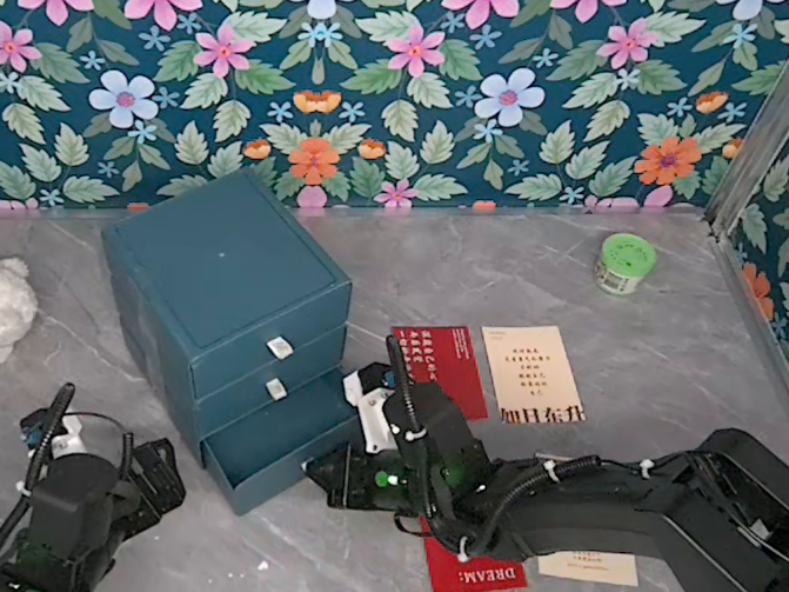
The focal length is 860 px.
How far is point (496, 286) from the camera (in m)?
1.15
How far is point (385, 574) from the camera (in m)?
0.90
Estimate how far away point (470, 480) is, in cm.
76.0
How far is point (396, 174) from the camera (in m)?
1.21
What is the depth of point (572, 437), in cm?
100.7
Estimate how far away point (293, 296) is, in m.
0.85
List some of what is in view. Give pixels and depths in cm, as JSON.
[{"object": "teal drawer cabinet", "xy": [247, 313], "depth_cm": 83.1}, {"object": "red postcard in drawer", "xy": [448, 572], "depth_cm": 90.0}, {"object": "red postcard white text", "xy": [442, 356], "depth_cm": 107.3}, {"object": "cream postcard red text", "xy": [532, 371], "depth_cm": 106.0}, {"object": "teal middle drawer", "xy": [267, 400], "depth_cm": 92.2}, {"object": "teal top drawer", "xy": [323, 347], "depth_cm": 90.2}]
